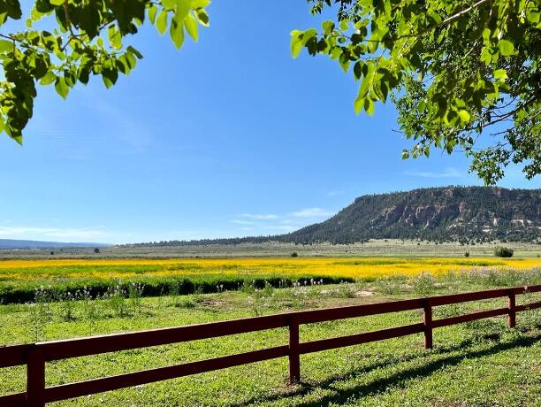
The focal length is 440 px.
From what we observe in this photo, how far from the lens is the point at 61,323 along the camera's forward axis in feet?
49.0

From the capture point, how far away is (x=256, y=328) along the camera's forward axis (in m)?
7.34

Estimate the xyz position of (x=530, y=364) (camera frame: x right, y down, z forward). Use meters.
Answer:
(5.08, 3.13, 8.48)

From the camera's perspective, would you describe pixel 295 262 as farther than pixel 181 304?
Yes

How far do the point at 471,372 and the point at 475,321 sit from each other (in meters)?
6.06

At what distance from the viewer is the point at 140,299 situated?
21703 mm

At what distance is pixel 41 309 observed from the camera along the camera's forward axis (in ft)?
53.6

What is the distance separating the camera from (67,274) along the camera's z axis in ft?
129

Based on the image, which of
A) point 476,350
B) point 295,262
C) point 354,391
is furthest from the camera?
point 295,262

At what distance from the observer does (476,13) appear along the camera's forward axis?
6.40m

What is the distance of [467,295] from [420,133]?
4548 millimetres

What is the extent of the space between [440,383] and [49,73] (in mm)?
7308

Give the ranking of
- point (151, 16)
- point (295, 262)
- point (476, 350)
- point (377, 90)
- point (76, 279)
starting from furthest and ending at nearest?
1. point (295, 262)
2. point (76, 279)
3. point (476, 350)
4. point (377, 90)
5. point (151, 16)

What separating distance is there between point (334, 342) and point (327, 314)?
0.55 meters

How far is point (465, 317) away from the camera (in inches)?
438

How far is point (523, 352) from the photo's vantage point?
941 cm

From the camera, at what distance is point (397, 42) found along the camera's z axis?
3969 millimetres

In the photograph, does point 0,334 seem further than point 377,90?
Yes

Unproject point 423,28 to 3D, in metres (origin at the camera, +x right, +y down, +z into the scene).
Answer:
(1.37, -1.56, 3.88)

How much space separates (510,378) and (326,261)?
59.3 meters

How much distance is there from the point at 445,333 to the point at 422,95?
6712 mm

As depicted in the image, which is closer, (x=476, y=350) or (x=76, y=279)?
(x=476, y=350)

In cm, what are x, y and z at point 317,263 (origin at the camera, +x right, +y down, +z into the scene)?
(661, 834, 6081)
